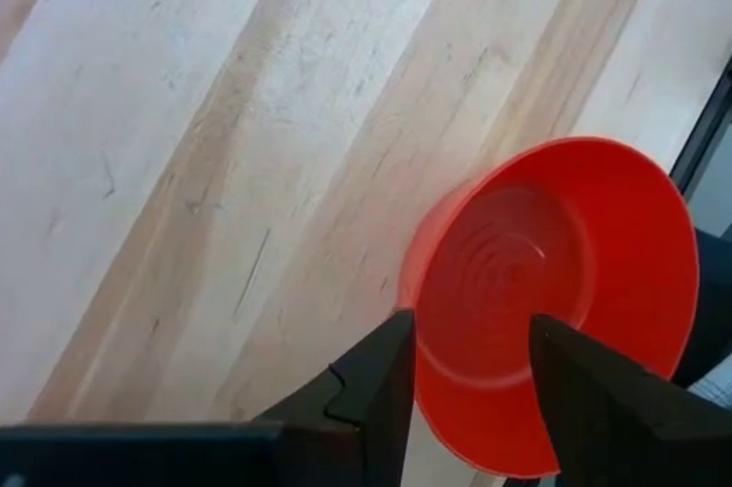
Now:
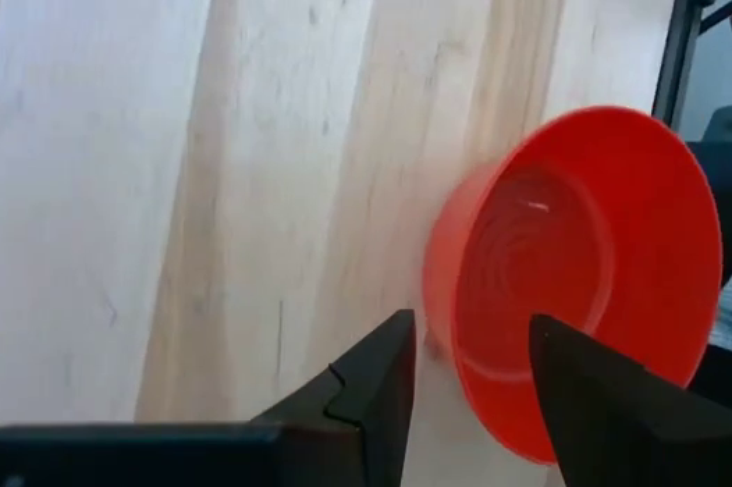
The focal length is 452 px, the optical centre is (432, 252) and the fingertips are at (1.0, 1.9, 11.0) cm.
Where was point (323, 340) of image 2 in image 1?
[295, 280]
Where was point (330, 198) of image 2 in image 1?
[343, 151]
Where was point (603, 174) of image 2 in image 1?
[601, 211]
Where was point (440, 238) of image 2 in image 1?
[429, 223]
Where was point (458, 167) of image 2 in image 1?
[470, 165]
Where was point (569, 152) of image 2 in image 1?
[571, 175]
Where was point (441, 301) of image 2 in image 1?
[411, 286]
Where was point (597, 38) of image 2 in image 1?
[636, 89]
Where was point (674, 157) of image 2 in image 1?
[670, 208]
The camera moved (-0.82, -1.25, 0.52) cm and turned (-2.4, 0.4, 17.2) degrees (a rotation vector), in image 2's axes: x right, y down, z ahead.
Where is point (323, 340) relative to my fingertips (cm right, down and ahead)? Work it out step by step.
In image 1: (295, 280)
Lens distortion: small
With the camera's turn undone = (295, 280) rotated by (2.4, -0.4, -17.2) degrees = (304, 301)
Disparity in y = 301 - 340 = -39 px
Pixels from centre = 301 - 252 = 49 px
Depth = (focal length * move down - pixels from centre * move ahead) / disparity = (452 * (-1.25) - 49 * 0.52) / (-39) = (-565 - 25.48) / (-39) = -590.48 / (-39) = 15.1 cm
Right of the camera = (x - centre x) * depth / focal length = (323 - 432) * 15.1 / 452 = -3.6 cm
Down from the camera = (y - centre y) * depth / focal length = (340 - 252) * 15.1 / 452 = 2.9 cm
From the fingertips = (right, down, depth) - fingertips = (-3.6, 2.9, 15.1) - (1.0, 1.9, 11.0) = (-4.6, 1.0, 4.1) cm
Between the fingers? no
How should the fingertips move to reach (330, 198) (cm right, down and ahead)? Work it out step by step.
In image 1: (343, 151)
Lens distortion: small
With the camera's turn undone = (343, 151) rotated by (2.4, -0.4, -17.2) degrees = (310, 163)
Disparity in y = 163 - 198 = -35 px
Pixels from centre = 163 - 252 = -89 px
Depth = (focal length * move down - pixels from centre * move ahead) / disparity = (452 * (-1.25) - (-89) * 0.52) / (-35) = (-565 - (-46.28)) / (-35) = -518.72 / (-35) = 14.8 cm
Right of the camera = (x - centre x) * depth / focal length = (330 - 432) * 14.8 / 452 = -3.3 cm
Down from the camera = (y - centre y) * depth / focal length = (198 - 252) * 14.8 / 452 = -1.8 cm
From the fingertips = (right, down, depth) - fingertips = (-3.3, -1.8, 14.8) - (1.0, 1.9, 11.0) = (-4.3, -3.7, 3.8) cm
Between the fingers? no
